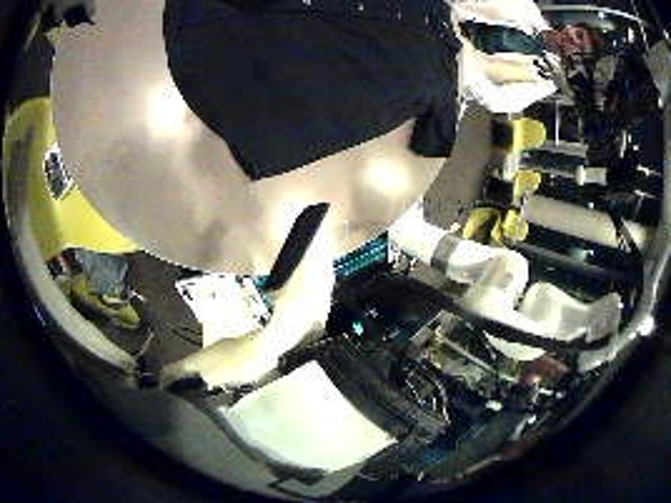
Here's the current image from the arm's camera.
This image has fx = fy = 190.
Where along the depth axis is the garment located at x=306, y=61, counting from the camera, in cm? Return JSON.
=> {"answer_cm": 14.8}
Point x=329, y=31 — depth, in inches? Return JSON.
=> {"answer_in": 5.1}
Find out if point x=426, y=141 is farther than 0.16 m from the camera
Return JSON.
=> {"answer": true}
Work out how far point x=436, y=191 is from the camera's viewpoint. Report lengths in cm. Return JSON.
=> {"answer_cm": 163.1}
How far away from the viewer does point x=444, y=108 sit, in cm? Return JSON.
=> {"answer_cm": 27.8}
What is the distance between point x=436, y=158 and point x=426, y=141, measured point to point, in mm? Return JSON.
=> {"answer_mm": 91}
